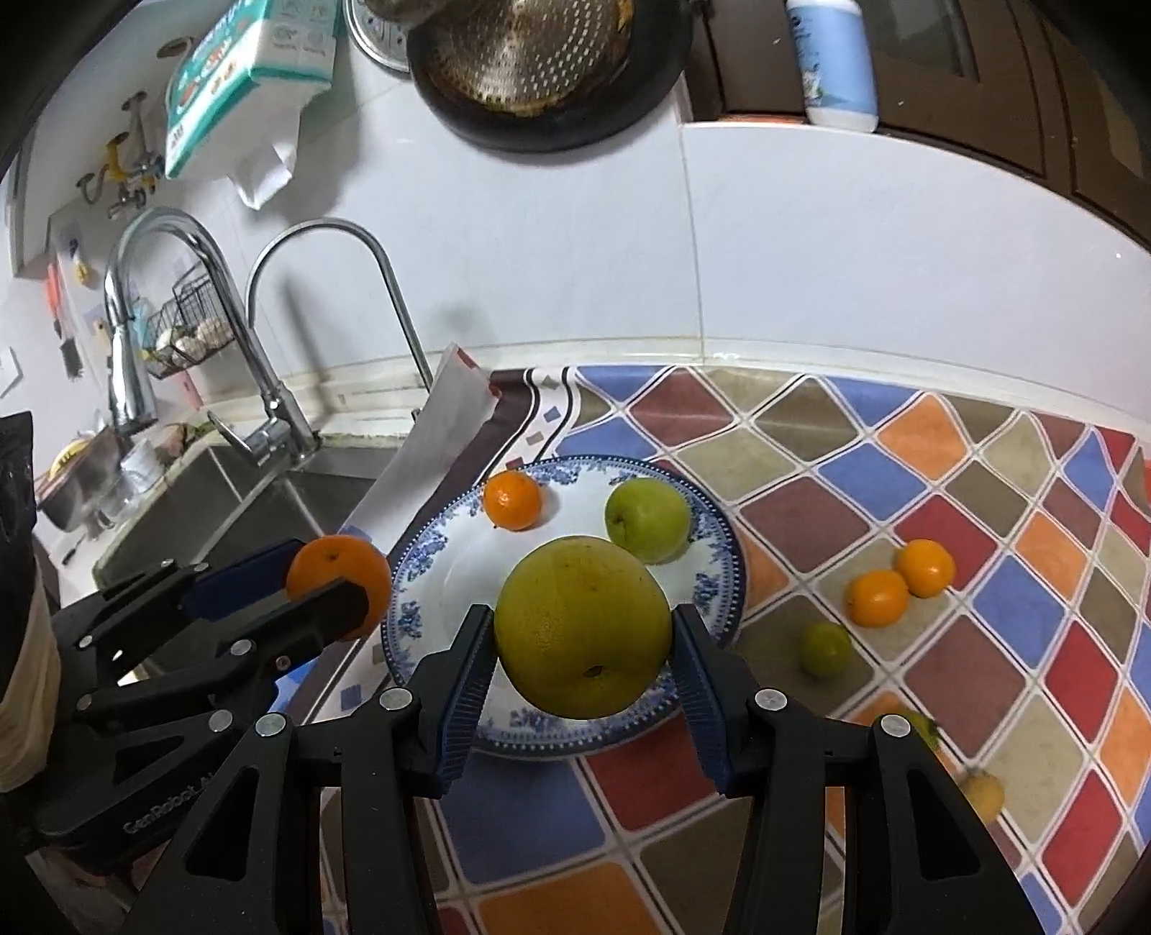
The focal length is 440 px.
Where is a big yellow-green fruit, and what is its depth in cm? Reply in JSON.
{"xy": [584, 625], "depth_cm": 10.1}
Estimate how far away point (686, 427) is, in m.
0.360
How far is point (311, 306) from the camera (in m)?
0.456
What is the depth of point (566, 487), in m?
0.318
